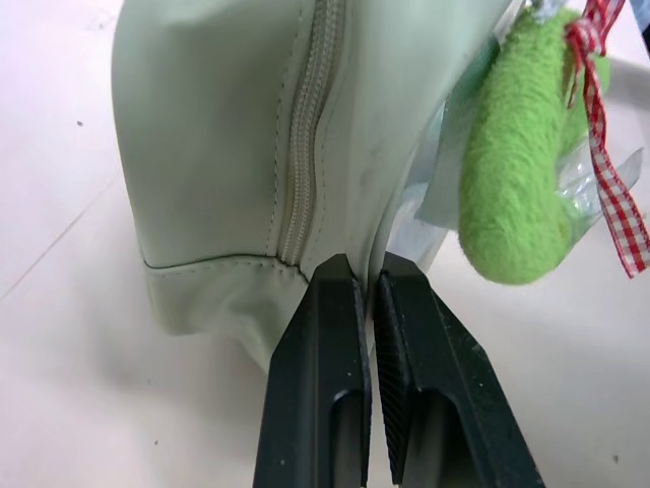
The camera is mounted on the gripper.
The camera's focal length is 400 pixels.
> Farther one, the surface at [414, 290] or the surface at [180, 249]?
the surface at [180, 249]
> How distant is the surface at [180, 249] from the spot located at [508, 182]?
9.3 centimeters
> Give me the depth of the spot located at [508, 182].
6.9 centimeters
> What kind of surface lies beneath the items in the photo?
A pale, whitish flat surface
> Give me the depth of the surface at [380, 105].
7.4 centimeters
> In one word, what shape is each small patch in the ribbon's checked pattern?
Square
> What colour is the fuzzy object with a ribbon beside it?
Bright green
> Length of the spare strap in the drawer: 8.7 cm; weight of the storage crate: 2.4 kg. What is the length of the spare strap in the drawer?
The spare strap in the drawer is 8.7 cm long.
